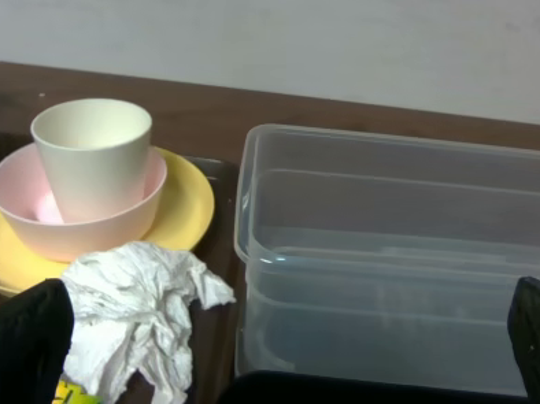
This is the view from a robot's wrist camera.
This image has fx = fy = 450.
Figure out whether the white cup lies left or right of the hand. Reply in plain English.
Confirmed: left.
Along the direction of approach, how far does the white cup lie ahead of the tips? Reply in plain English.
That'd be 22.7cm.
